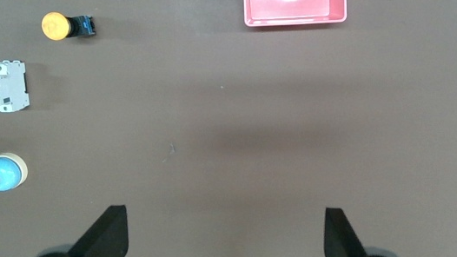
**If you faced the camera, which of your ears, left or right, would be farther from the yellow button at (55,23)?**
left

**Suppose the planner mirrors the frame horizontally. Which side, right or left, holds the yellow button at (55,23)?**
right

